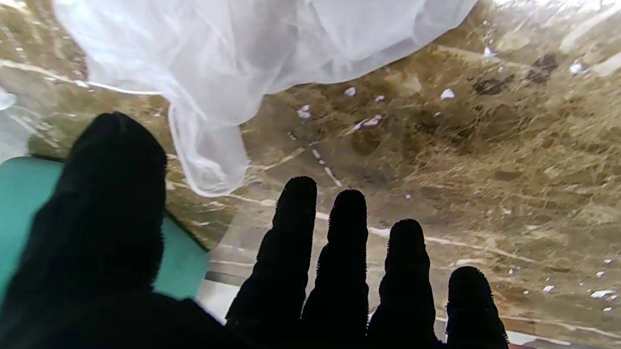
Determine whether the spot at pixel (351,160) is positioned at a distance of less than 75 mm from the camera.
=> no
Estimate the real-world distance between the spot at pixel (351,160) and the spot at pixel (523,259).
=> around 155 mm
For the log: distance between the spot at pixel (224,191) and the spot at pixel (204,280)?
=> around 491 mm
